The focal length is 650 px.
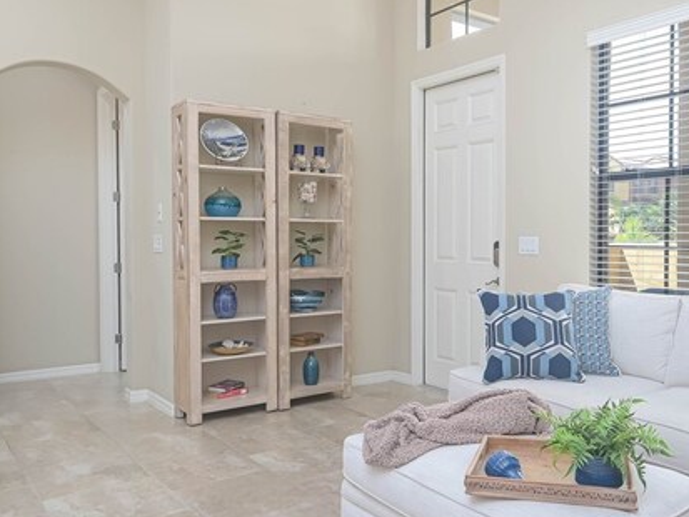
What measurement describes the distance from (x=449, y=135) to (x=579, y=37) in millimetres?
1273

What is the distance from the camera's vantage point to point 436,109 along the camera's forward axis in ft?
16.1

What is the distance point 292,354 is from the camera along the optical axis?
4.79m

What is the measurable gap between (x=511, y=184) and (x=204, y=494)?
257cm

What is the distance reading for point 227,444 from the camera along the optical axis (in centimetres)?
378

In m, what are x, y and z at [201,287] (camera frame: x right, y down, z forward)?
(-0.91, 0.18, 4.29)

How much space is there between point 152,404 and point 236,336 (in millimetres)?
742

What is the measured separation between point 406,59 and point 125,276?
286 centimetres

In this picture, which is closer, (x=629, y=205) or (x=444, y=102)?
(x=629, y=205)

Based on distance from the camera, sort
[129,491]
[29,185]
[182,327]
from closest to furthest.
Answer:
1. [129,491]
2. [182,327]
3. [29,185]

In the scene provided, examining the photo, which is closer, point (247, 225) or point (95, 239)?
point (247, 225)

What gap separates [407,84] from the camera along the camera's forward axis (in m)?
5.07

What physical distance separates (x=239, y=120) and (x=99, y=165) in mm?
1833

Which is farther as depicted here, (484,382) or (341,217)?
(341,217)

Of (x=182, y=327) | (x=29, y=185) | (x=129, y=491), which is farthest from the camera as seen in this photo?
(x=29, y=185)

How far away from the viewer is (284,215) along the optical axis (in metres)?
4.44

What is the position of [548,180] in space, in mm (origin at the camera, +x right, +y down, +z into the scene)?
(1253, -477, 3927)

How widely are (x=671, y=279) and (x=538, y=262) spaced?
0.85 m

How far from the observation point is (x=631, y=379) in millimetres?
3045

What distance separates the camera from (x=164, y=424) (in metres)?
4.23

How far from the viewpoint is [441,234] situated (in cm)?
490

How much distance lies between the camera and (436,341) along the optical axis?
16.3ft

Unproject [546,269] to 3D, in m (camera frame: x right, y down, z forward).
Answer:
(1.24, 0.07, 3.95)
